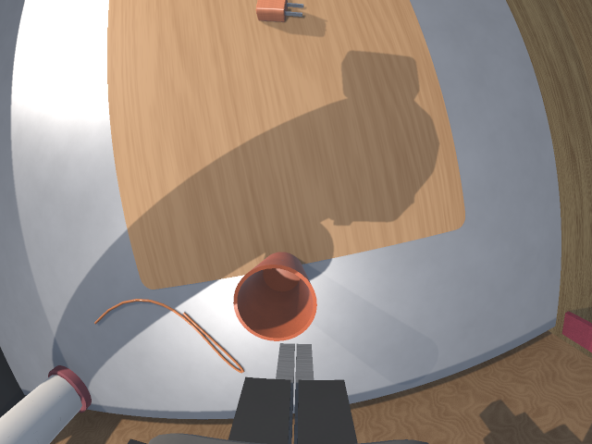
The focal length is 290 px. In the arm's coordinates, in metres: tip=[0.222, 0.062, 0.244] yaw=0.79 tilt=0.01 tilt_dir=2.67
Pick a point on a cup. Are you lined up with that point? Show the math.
Cup: at (276, 299)
Spot straight below the gripper: (298, 267)
Offset right in the image ≈ -0.022 m
Offset up in the image ≈ -0.029 m
Image right, in the arm's axes = (cos(yaw), sin(yaw)) = (cos(0.79), sin(0.79)) = (0.704, 0.710)
Image up, in the arm's axes = (-sin(yaw), cos(yaw)) = (-0.710, 0.704)
Move = offset right · image right + offset up · image up = -0.022 · (0.704, 0.710) + (-0.029) · (-0.710, 0.704) = (0.005, -0.036) m
New position = tip + move = (0.222, 0.062) + (0.005, -0.036) = (0.227, 0.026) m
Length of the move = √(0.005² + (-0.036)²) = 0.036 m
Lined up (within 0.02 m)? 0.036 ≥ 0.02, so no
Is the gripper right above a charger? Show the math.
Charger: at (276, 10)
Spot straight below the gripper: (298, 267)
Offset right in the image ≈ -0.029 m
Offset up in the image ≈ 0.272 m
Image right, in the arm's axes = (cos(yaw), sin(yaw)) = (cos(0.79), sin(0.79)) = (0.704, 0.710)
Image up, in the arm's axes = (-sin(yaw), cos(yaw)) = (-0.710, 0.704)
Move = offset right · image right + offset up · image up = -0.029 · (0.704, 0.710) + 0.272 · (-0.710, 0.704) = (-0.214, 0.171) m
New position = tip + move = (0.222, 0.062) + (-0.214, 0.171) = (0.008, 0.233) m
Length of the move = √((-0.214)² + 0.171²) = 0.274 m
Lined up (within 0.02 m)? 0.274 ≥ 0.02, so no
